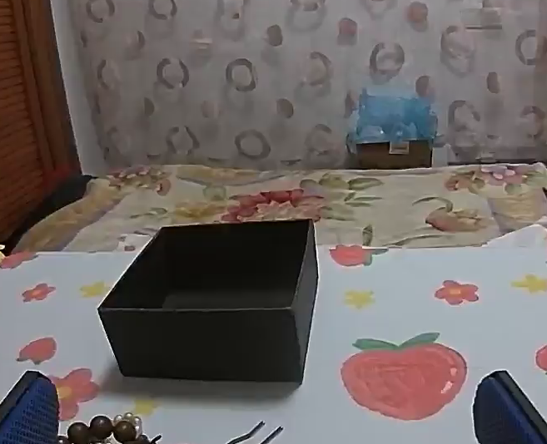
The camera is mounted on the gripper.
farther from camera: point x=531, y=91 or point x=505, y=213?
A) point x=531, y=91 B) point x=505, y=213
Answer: A
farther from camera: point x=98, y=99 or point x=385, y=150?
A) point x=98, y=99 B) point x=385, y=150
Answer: A
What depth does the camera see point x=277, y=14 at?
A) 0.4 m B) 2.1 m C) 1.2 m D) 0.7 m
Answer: B
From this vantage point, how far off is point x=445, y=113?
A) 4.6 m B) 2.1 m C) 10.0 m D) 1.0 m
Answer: B
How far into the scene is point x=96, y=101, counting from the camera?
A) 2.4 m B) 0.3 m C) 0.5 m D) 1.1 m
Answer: A
